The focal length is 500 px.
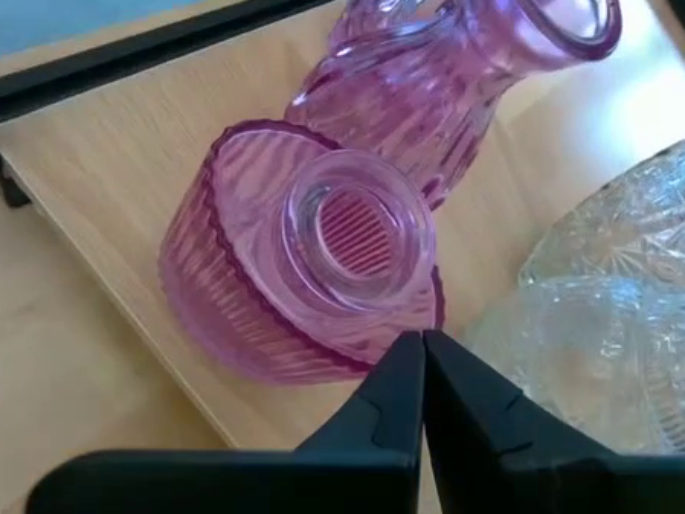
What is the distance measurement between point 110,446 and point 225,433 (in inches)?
1.88

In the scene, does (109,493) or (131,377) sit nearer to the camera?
(109,493)

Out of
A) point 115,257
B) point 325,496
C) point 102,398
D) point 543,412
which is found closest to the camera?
point 325,496

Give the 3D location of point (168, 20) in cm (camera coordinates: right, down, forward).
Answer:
(-7.1, -9.8, 20.9)

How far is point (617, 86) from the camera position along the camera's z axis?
0.404 metres

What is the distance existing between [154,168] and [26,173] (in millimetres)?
35

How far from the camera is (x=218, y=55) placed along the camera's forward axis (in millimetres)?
184

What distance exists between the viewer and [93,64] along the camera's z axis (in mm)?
185

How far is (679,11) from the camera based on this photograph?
497mm

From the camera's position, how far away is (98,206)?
0.504 ft

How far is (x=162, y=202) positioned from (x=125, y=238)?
0.017 m

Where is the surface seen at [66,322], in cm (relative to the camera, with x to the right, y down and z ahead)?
(-9.7, 2.3, 17.9)

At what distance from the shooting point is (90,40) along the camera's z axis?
0.620 feet

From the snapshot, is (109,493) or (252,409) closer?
(109,493)

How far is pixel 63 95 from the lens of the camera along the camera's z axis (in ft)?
0.574

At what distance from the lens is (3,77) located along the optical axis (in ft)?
0.552

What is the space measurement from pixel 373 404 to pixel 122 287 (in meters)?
0.108
